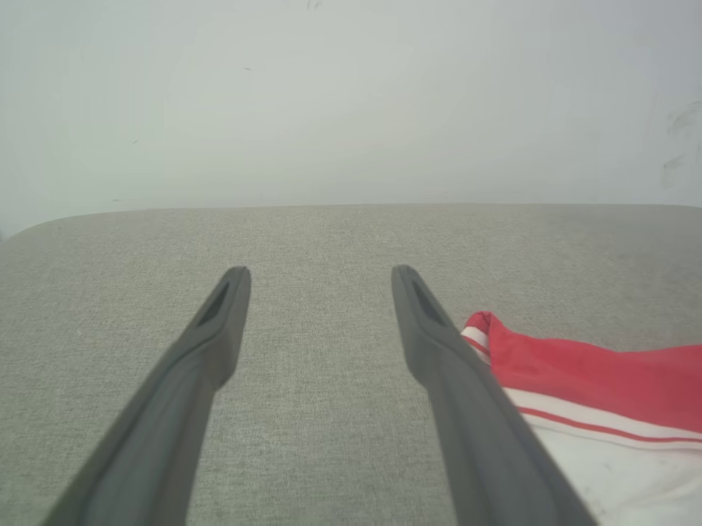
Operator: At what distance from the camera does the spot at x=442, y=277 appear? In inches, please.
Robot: 13.4 in
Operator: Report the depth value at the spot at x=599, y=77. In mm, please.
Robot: 635 mm
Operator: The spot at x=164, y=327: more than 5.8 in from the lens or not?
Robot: yes
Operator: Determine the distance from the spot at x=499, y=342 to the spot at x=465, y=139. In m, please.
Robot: 0.518 m
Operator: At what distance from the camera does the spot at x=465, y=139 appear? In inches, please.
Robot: 26.2 in
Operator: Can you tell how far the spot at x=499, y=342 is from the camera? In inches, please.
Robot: 9.7 in
